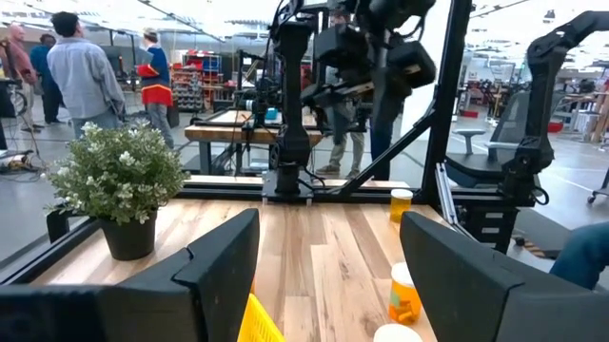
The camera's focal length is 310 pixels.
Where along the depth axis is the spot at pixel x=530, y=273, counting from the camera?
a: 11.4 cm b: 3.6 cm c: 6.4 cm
c
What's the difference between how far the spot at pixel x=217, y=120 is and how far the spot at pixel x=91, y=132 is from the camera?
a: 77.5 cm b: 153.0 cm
b
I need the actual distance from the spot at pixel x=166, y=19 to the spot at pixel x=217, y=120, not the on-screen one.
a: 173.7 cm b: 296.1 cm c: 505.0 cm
b
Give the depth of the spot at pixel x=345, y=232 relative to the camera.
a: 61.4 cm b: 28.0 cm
a
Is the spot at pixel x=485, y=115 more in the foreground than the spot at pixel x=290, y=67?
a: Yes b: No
b
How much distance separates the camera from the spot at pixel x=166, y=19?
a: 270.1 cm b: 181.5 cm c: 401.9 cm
c
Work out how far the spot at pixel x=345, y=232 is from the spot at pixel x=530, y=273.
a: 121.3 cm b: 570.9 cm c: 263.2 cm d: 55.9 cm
d
